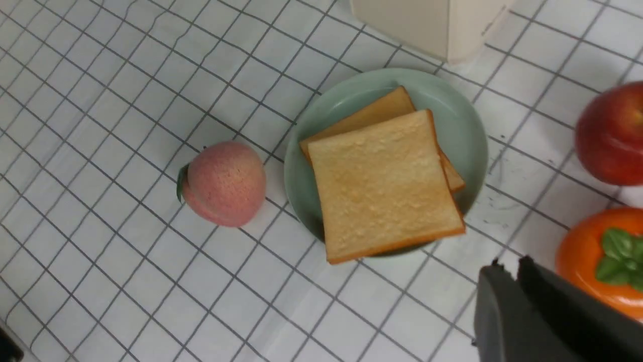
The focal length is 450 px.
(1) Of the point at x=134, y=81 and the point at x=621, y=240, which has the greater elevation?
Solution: point at x=621, y=240
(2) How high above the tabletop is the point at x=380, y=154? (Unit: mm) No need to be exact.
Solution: 34
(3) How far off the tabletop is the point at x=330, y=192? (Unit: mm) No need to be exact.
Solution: 34
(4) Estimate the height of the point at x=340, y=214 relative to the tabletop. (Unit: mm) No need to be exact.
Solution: 34
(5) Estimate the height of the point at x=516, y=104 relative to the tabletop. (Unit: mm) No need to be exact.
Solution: 0
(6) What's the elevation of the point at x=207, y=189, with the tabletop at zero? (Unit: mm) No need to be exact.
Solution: 70
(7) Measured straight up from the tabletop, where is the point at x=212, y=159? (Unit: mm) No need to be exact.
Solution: 74
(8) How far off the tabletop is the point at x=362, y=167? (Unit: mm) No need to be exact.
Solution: 34
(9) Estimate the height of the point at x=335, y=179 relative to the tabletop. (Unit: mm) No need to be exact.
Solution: 34
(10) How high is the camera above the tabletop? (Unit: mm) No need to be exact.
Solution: 405
